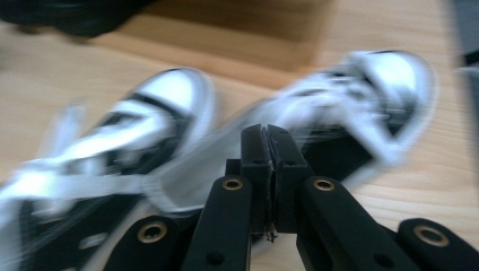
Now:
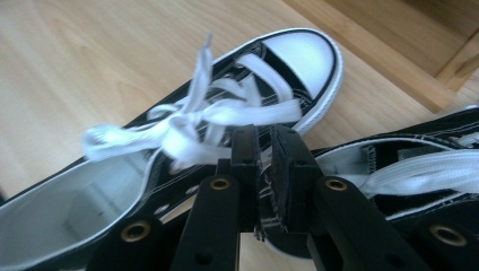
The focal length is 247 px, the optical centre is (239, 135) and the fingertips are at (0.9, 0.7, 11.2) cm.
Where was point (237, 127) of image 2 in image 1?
[121, 155]
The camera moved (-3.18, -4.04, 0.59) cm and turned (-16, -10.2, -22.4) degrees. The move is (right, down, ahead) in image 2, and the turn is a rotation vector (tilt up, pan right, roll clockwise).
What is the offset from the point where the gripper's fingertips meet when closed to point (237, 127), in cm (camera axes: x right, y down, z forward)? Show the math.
In image 1: (121, 155)
Lens distortion: small
With the camera's turn undone = (121, 155) rotated by (16, 10.2, 22.4) degrees = (181, 50)
Shift in y = 50 - 127 = -77 px
Pixels from centre = 50 - 135 = -85 px
Depth = (focal length · move down - pixels from centre · move ahead) / shift = (247 · (-4.04) - (-85) · 0.59) / (-77) = (-997.88 - (-50.15)) / (-77) = -947.73 / (-77) = 12.3 cm
Right of the camera = (x - centre x) · depth / focal length = (237 - 239) · 12.3 / 247 = -0.1 cm
Down from the camera = (y - centre y) · depth / focal length = (127 - 135) · 12.3 / 247 = -0.4 cm
Offset = (right, down, depth) - fingertips = (-0.1, -0.4, 12.3) - (0.9, 0.7, 11.2) = (-1.0, -1.1, 1.1) cm
Would closing now pinch that exact spot? maybe
